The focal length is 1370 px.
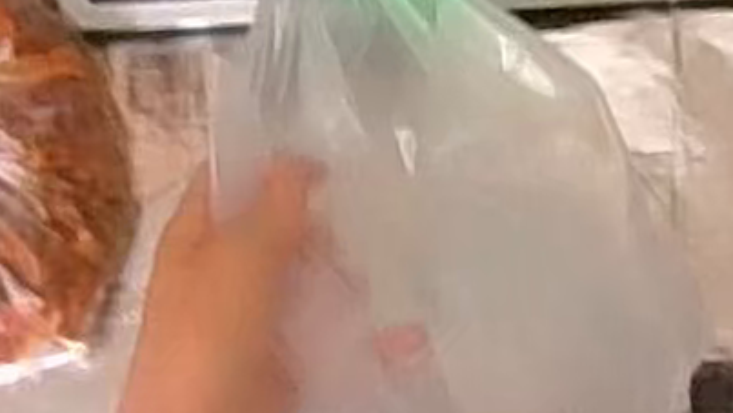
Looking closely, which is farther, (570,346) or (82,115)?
(82,115)

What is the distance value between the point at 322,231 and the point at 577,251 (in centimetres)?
8.9

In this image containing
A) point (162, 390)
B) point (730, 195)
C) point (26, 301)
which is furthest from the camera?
point (730, 195)

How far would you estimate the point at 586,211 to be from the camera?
1.454 feet

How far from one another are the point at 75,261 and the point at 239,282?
0.418ft

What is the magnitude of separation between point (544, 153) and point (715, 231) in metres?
0.144

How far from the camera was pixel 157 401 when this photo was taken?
1.365 ft

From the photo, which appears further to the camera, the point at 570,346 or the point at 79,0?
the point at 79,0

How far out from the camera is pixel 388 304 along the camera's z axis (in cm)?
49.5

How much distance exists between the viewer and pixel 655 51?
0.596 m

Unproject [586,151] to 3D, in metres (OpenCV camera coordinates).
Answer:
(0.074, -0.018, 0.459)

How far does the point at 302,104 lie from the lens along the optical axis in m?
0.503

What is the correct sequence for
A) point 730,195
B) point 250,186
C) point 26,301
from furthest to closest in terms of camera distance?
point 730,195, point 26,301, point 250,186

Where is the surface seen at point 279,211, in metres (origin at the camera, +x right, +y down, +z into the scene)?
(-0.030, 0.002, 0.462)

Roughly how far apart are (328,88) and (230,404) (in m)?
0.134

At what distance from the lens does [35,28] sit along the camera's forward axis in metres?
0.544

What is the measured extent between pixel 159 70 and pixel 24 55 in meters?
0.069

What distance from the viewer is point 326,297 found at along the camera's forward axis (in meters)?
0.462

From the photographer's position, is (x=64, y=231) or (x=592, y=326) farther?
(x=64, y=231)

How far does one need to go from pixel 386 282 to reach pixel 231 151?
0.260ft

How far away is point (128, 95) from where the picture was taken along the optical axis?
0.583 m

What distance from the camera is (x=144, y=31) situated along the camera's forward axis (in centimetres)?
58.5

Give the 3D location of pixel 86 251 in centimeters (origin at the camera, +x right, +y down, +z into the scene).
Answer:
(-11.0, 1.8, 53.4)
